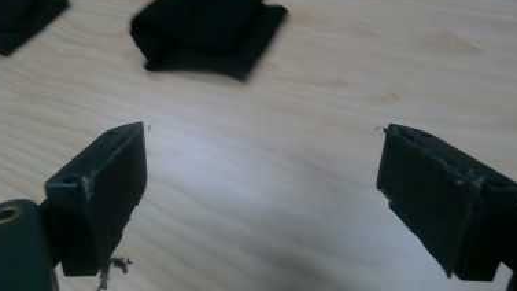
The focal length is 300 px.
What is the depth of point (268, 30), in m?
0.237
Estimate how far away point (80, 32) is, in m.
0.267
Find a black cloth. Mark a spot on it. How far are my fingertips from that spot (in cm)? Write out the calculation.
Where the fingertips would meet: at (256, 143), depth ≈ 11.2 cm
Black cloth: at (206, 28), depth ≈ 22.1 cm
Ahead = object depth - fingertip depth = 22.1 - 11.2 = 10.9 cm
Right of the fingertips ≈ -2.8 cm
Down from the fingertips ≈ -7.9 cm
Distance = √(ahead² + right² + down²) = √(10.9² + (-2.8)² + (-7.9)²) = 13.7 cm
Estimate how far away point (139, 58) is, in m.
0.237
